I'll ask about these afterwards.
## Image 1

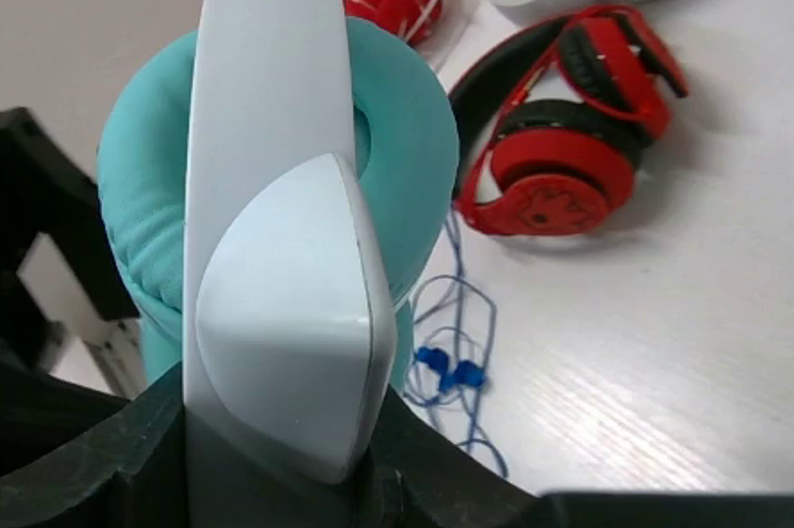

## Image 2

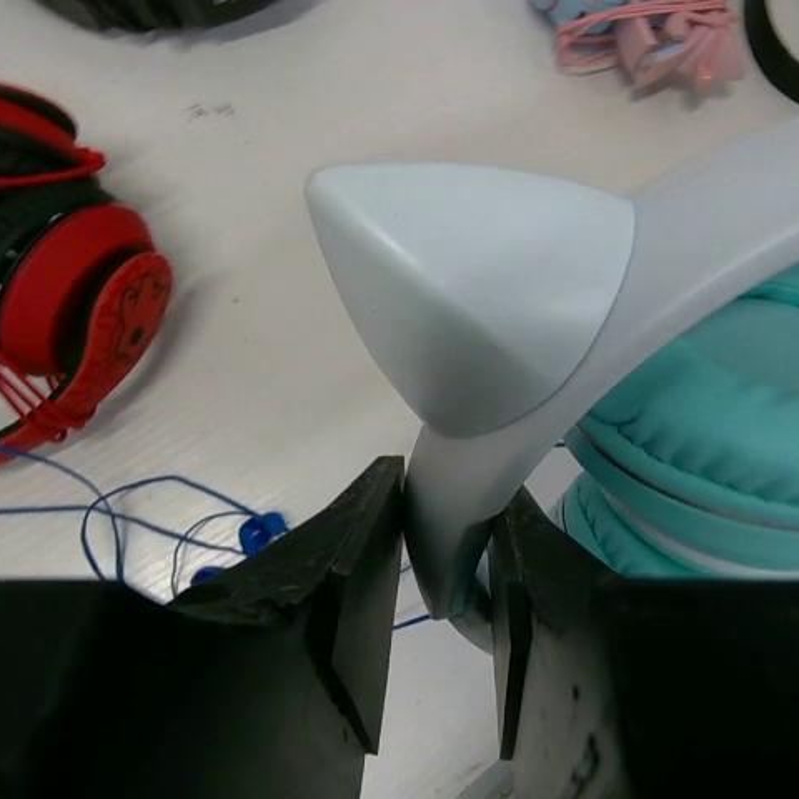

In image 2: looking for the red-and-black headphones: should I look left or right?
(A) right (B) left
B
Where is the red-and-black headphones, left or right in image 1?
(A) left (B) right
B
